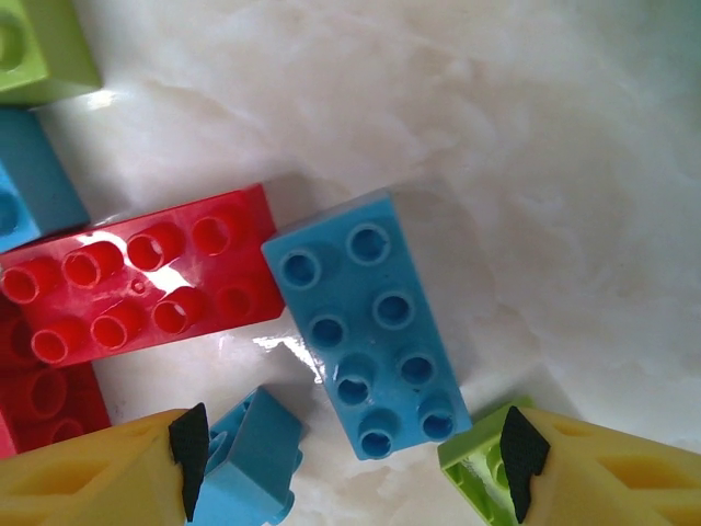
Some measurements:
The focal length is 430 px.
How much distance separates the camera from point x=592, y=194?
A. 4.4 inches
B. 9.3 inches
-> A. 4.4 inches
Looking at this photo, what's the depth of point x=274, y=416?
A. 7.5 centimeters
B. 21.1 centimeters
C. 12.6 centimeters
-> C. 12.6 centimeters
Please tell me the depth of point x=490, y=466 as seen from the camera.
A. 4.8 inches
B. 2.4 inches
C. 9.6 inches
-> A. 4.8 inches
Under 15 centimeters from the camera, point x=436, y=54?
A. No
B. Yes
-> B. Yes
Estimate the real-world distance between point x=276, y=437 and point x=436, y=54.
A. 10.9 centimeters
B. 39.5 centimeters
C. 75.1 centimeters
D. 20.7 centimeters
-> A. 10.9 centimeters
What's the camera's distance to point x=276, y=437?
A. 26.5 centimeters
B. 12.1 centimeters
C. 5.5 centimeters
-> B. 12.1 centimeters
